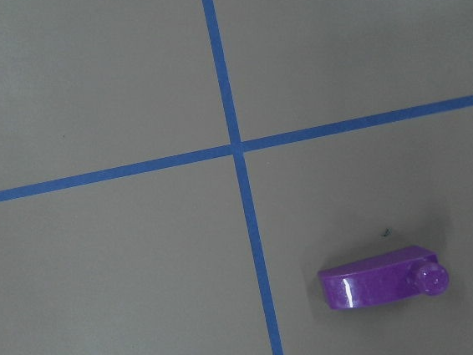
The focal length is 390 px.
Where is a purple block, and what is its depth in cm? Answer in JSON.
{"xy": [408, 271], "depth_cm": 33.4}
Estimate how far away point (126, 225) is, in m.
0.377
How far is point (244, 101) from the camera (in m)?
0.368
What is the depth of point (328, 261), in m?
0.372
